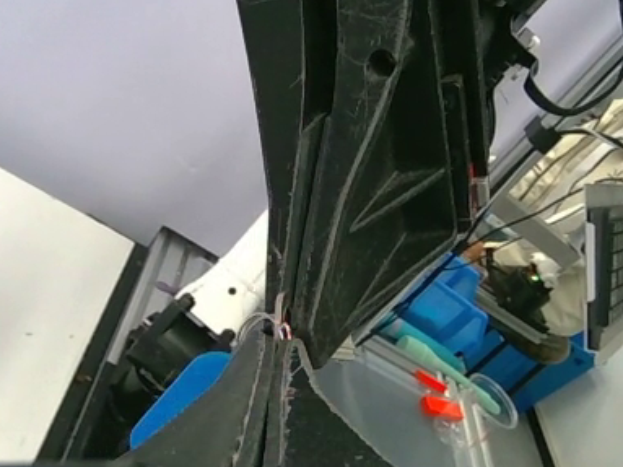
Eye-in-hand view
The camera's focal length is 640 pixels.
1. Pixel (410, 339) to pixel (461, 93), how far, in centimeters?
88.6
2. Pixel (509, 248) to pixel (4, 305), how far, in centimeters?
117.2
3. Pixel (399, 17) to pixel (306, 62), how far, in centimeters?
2.8
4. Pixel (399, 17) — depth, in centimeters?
17.2
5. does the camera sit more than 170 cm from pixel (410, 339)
No
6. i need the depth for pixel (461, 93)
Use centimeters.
20.0
